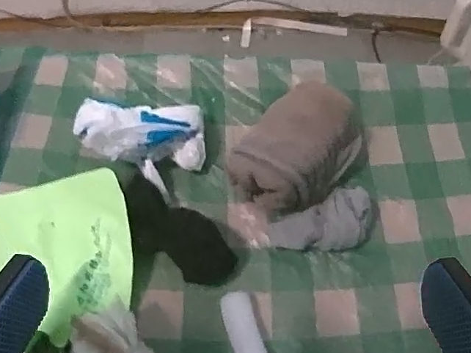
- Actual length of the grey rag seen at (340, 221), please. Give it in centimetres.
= 6.6
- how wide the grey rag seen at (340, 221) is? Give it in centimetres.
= 3.6
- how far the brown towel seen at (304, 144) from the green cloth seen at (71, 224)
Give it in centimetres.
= 17.7
